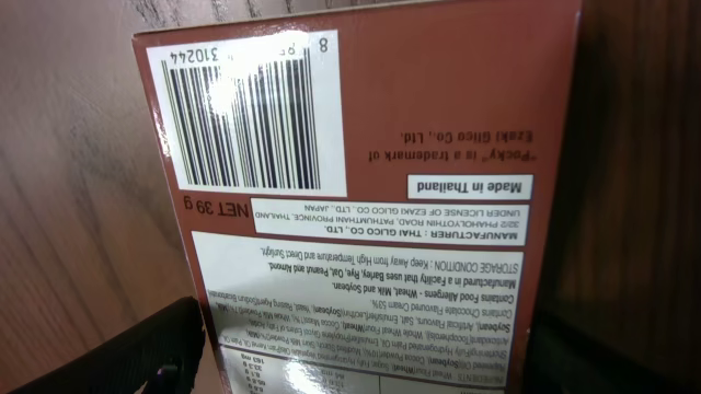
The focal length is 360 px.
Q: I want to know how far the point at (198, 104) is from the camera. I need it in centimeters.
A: 6.9 centimeters
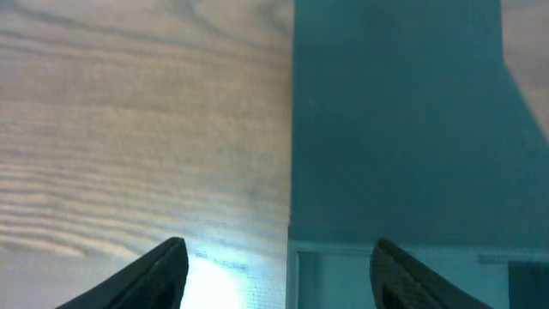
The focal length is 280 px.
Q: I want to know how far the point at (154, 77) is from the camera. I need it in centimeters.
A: 27.4 centimeters
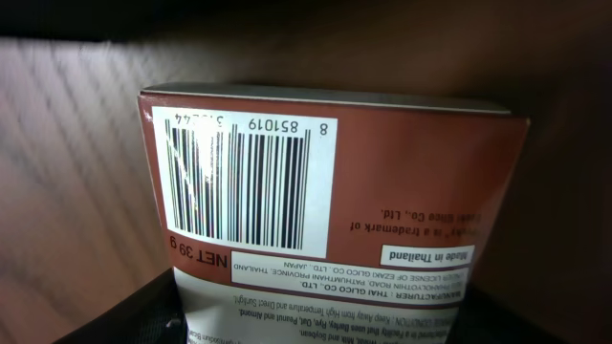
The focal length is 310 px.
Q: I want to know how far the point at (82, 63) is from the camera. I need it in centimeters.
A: 9.4 centimeters
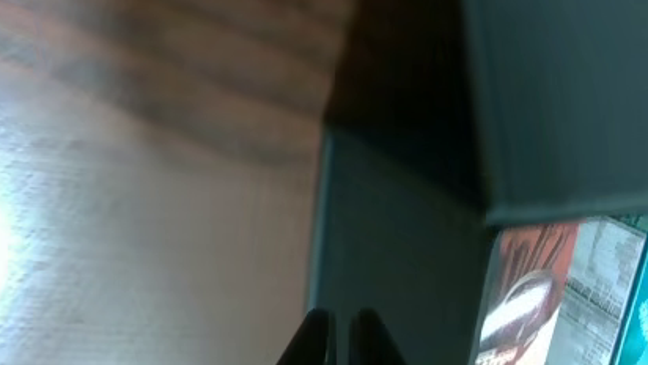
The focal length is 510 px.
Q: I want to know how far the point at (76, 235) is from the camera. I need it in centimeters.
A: 14.9 centimeters
